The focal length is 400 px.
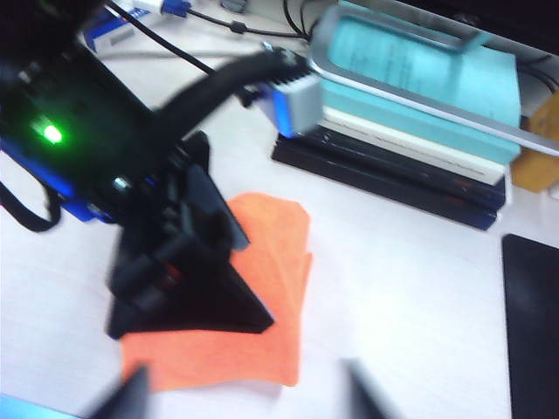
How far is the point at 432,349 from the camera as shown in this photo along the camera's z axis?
1.372ft

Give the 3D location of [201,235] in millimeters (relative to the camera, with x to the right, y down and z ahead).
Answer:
(-32, 10, 153)

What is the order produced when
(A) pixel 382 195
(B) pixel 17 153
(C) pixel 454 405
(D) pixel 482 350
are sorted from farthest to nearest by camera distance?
(A) pixel 382 195, (D) pixel 482 350, (C) pixel 454 405, (B) pixel 17 153

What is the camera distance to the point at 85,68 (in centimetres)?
16.7

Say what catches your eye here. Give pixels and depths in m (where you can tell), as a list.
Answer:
- thick black cable (219, 83)
- green light (51, 133): 0.162 m

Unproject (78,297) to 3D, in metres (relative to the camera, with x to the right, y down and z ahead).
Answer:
(-0.196, 0.085, 0.379)

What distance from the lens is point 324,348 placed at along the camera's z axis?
39.8cm

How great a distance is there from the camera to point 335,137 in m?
0.484

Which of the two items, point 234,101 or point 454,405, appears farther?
point 234,101

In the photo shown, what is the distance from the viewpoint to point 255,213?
417 mm

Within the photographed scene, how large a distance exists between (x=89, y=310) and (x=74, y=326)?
0.018 m

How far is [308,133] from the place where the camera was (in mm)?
480

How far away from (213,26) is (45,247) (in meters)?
0.413

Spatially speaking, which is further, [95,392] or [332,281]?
[332,281]

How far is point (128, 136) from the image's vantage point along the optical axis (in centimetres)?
17.2

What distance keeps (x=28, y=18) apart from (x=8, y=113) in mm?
38

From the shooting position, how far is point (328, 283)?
435mm

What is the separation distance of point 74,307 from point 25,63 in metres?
0.284
